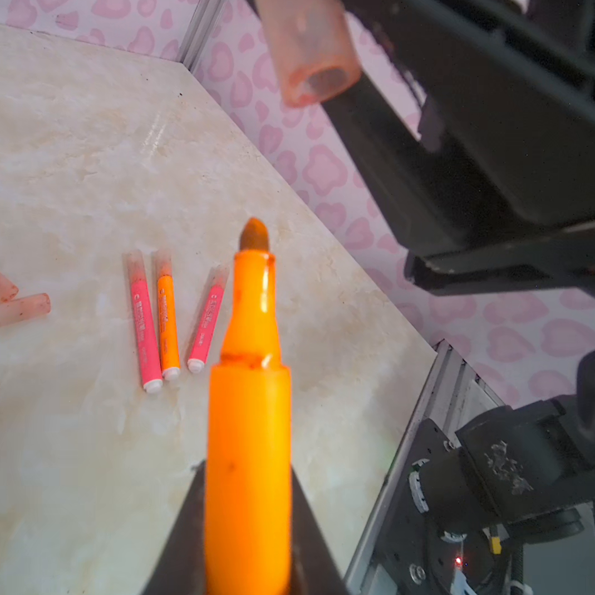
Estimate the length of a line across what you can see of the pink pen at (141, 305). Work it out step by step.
Real size ≈ 13.3 cm
Opposite edges: (135, 251), (153, 392)
Size in pixels = √((153 - 135)² + (392 - 251)²) = 142 px
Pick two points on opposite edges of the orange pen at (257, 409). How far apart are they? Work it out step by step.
Real size ≈ 1.5 cm
Opposite edges: (209, 409), (290, 409)
Size in pixels = 290 - 209 = 81 px
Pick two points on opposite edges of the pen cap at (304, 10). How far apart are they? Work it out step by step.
Real size ≈ 1.5 cm
Opposite edges: (262, 23), (340, 1)
Size in pixels = √((340 - 262)² + (23 - 1)²) = 81 px
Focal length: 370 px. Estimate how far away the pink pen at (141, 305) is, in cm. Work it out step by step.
Depth = focal length · real size / size in pixels = 370 · 13.3 / 142 = 34.7 cm
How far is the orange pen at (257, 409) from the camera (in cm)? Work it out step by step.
Depth = focal length · real size / size in pixels = 370 · 1.5 / 81 = 6.9 cm
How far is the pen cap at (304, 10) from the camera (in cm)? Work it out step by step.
Depth = focal length · real size / size in pixels = 370 · 1.5 / 81 = 6.9 cm
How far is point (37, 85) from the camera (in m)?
0.467
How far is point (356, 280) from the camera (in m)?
0.605
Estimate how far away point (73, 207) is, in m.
0.377
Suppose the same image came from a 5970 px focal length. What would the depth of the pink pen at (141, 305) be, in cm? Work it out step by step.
Depth = focal length · real size / size in pixels = 5970 · 13.3 / 142 = 559.2 cm
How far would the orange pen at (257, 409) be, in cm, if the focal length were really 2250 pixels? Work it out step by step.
Depth = focal length · real size / size in pixels = 2250 · 1.5 / 81 = 41.7 cm
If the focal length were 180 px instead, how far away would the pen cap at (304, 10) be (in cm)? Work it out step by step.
Depth = focal length · real size / size in pixels = 180 · 1.5 / 81 = 3.3 cm
